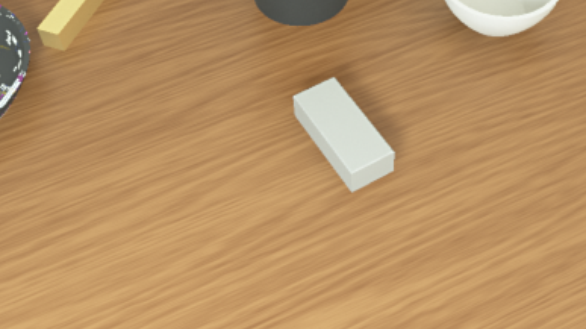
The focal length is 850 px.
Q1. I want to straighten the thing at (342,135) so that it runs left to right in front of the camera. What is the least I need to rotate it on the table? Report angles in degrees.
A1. 61 degrees

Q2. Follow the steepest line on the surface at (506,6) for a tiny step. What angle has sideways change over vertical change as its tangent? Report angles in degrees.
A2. 90 degrees

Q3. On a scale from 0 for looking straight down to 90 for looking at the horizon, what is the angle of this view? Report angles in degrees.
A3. 36 degrees

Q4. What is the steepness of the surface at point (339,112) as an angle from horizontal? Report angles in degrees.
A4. 0 degrees

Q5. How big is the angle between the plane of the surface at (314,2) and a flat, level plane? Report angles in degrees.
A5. 88 degrees

